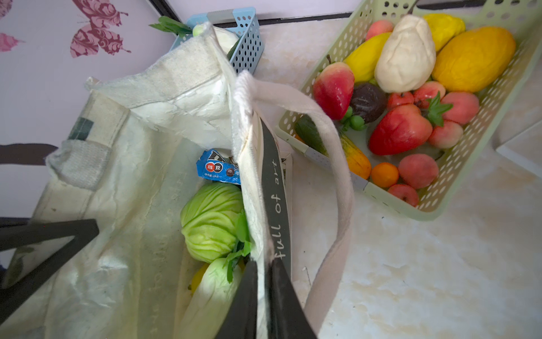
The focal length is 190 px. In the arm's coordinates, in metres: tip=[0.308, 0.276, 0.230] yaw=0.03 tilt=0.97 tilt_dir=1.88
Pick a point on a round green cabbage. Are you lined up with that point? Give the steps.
Round green cabbage: at (209, 214)
Going straight down, the gripper lands at: (317, 261)
Offset right in the image ≈ -0.106 m
Offset up in the image ≈ 0.050 m
Image right, in the arm's axes = (cos(yaw), sin(yaw)) = (cos(0.03), sin(0.03)) = (1.000, 0.030)
Image up, in the arm's axes = (-sin(yaw), cos(yaw)) = (-0.030, 1.000)
Move = offset right × image right + offset up × image up = -0.106 × (1.000, 0.030) + 0.050 × (-0.030, 1.000) = (-0.107, 0.047) m
Goal = tip + move = (0.308, 0.276) + (-0.107, 0.047) = (0.201, 0.323) m
Length of the move = √((-0.107)² + 0.047²) = 0.117 m
Lined up (within 0.02 m)? 0.117 ≥ 0.02, so no
